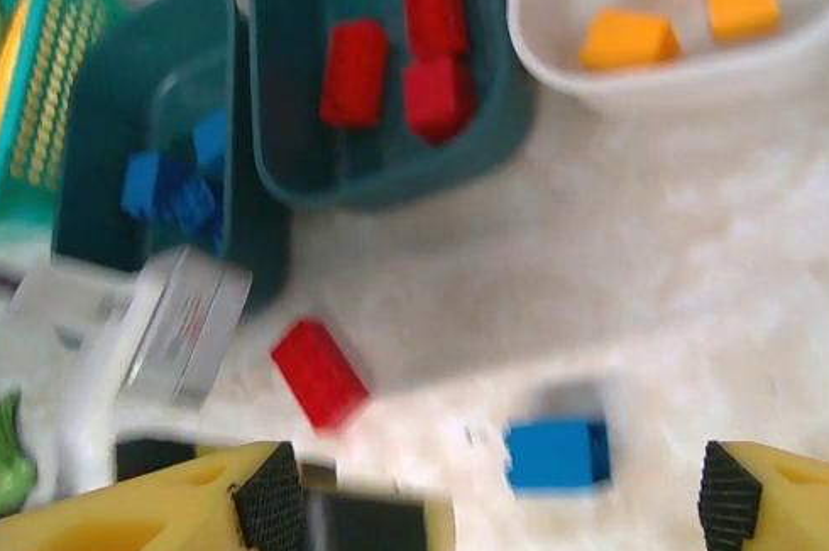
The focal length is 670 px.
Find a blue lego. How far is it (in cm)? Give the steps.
Position in the image: (559, 453)
Opposite edges: (512, 457), (608, 451)
Apparent span = sqrt((608 - 512)^2 + (457 - 451)^2) = 96 px
Physical span: about 4.5 cm
Distance = focal length * physical span / apparent span = 670 * 4.5 / 96 = 31.4 cm
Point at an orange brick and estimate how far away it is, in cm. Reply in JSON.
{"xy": [743, 4], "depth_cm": 32.8}
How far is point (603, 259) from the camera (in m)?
0.35
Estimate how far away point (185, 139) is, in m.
0.51
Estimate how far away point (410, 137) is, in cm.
41.9
